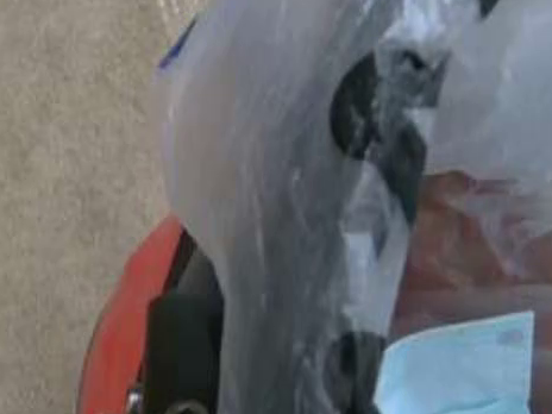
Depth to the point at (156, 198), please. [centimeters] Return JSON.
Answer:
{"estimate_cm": 46.2}
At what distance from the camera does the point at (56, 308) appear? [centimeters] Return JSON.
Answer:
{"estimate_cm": 40.2}
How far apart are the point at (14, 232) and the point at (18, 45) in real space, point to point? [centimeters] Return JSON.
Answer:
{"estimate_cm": 11.5}
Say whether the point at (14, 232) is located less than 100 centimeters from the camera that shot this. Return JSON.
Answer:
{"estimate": true}
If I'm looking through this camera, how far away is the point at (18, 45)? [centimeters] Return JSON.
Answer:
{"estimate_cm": 43.7}
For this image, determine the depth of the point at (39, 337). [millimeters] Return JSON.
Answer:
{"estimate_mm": 391}
